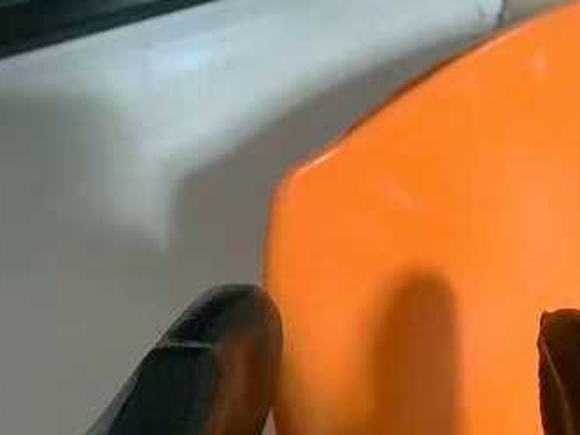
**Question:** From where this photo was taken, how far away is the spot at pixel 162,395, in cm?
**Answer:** Roughly 7.1 cm from the viewpoint.

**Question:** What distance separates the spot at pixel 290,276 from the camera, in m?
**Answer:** Approximately 0.111 m.

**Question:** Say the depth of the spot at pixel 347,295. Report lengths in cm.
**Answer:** Its depth is about 11.7 cm.

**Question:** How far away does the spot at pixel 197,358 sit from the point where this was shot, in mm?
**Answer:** Approximately 76 mm.

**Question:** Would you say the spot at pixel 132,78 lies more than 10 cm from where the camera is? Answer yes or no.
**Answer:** Yes

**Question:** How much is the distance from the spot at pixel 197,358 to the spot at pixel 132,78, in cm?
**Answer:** About 16.7 cm.

